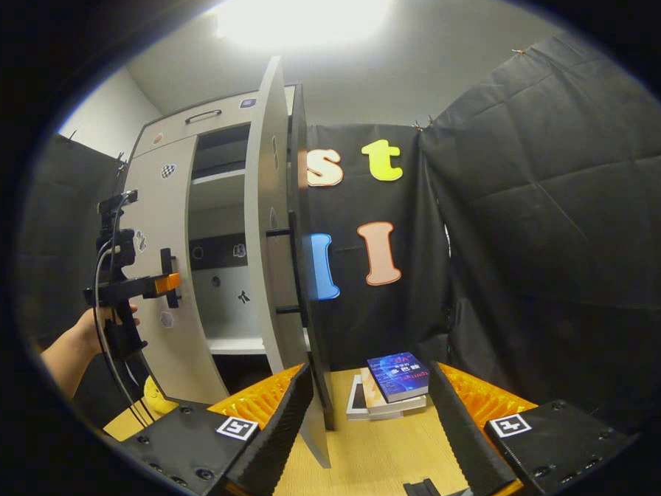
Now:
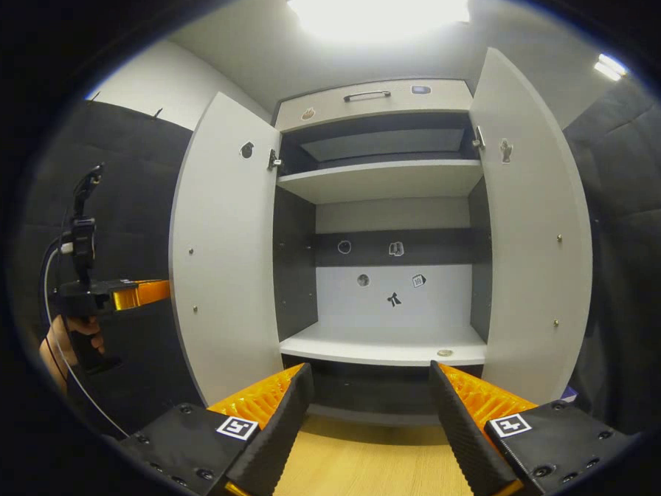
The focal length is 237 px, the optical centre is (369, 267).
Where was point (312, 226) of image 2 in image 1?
hidden
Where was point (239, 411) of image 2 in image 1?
on the gripper
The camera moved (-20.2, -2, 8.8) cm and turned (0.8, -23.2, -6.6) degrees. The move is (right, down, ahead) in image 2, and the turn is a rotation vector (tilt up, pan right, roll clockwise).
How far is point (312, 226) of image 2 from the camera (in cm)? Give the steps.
Match in image 1: hidden, so can't triangulate
Estimated depth: about 77.0 cm
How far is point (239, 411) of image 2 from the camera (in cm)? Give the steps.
Match in image 1: it moves with the camera, so can't triangulate
Estimated depth: about 7.5 cm
